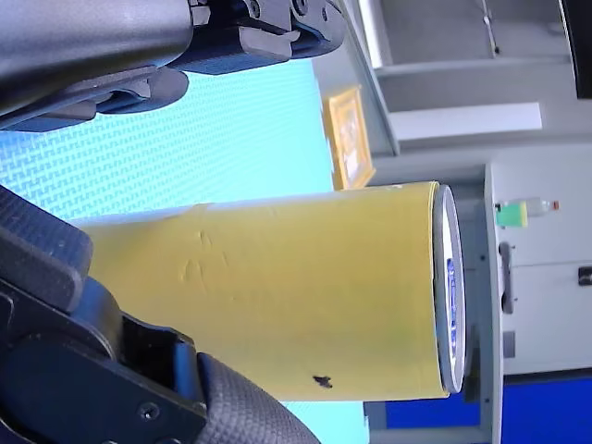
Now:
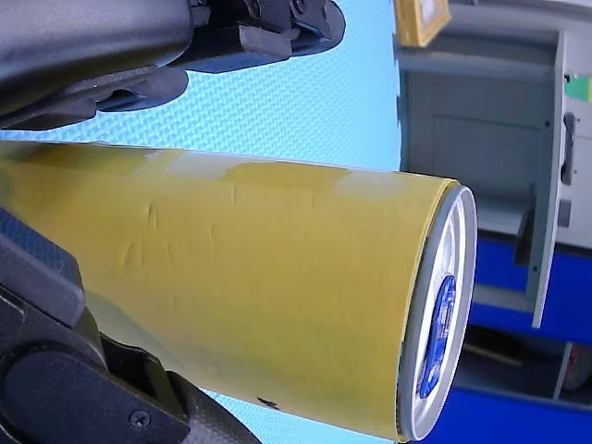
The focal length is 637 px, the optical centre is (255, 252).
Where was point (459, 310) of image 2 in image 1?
[457, 299]
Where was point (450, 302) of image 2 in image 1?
[453, 280]
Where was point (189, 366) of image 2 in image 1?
[247, 364]
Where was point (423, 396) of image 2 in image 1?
[450, 344]
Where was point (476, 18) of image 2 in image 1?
[401, 168]
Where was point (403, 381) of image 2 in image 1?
[437, 315]
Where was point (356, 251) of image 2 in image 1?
[381, 225]
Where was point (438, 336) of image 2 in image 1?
[451, 298]
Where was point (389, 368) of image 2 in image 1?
[425, 305]
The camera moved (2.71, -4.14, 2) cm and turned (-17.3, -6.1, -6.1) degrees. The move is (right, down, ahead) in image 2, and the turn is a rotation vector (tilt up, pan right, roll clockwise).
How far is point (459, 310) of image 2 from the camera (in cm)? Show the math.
Same point in image 1: (457, 299)
Lens distortion: too large to triangulate
Depth ≈ 13.2 cm
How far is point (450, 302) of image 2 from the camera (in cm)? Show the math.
Same point in image 1: (453, 280)
Lens distortion: too large to triangulate
Depth ≈ 12.0 cm
